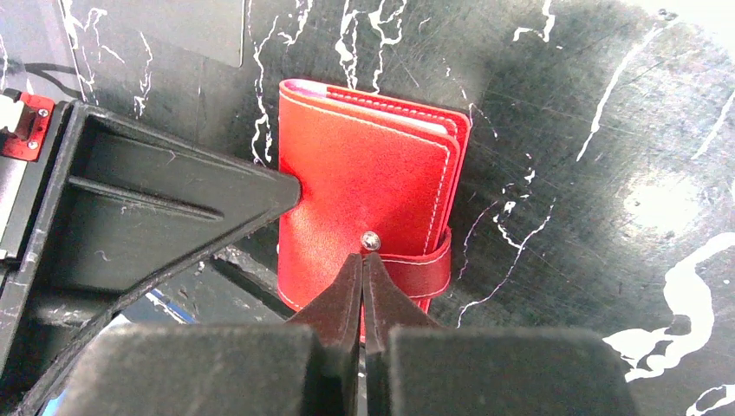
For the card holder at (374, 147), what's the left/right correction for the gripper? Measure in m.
0.004 metres right
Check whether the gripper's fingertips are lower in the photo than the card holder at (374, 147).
yes
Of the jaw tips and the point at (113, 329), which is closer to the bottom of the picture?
the point at (113, 329)
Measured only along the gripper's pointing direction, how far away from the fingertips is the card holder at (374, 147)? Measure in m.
approximately 0.025 metres
